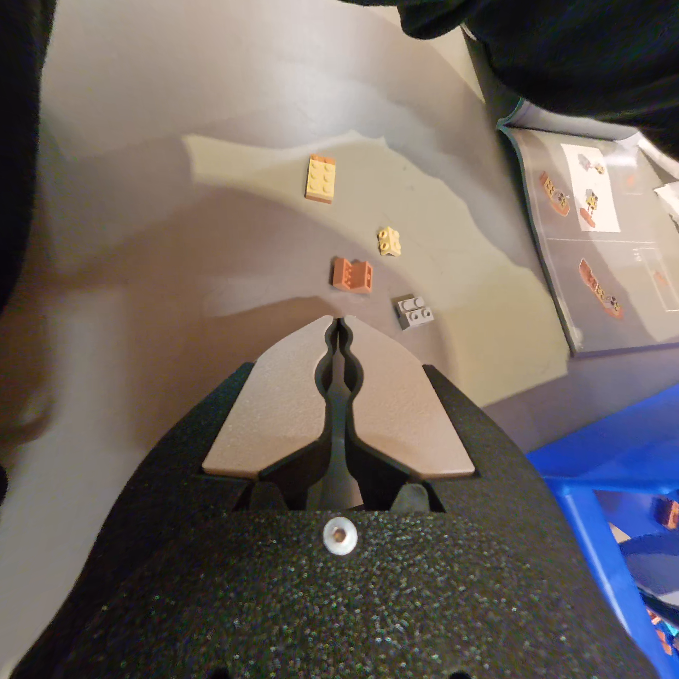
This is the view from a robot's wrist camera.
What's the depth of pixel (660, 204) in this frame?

Maybe 25.7cm.

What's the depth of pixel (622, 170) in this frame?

Maybe 24.1cm.

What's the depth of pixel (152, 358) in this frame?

Maybe 13.1cm.

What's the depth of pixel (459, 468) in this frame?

Maybe 6.5cm.

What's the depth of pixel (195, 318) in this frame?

Maybe 14.0cm.

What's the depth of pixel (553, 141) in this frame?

Maybe 22.9cm.

